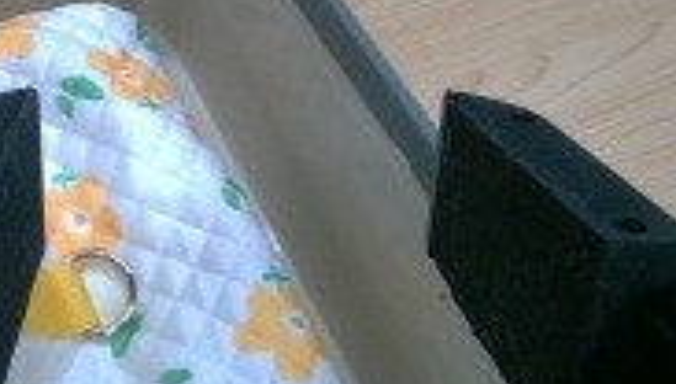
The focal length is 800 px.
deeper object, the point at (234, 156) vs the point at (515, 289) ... the point at (234, 156)
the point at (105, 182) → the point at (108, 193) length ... 0.003 meters
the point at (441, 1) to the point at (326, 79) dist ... 0.157 meters
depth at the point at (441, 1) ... 0.360 meters
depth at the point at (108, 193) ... 0.226 meters
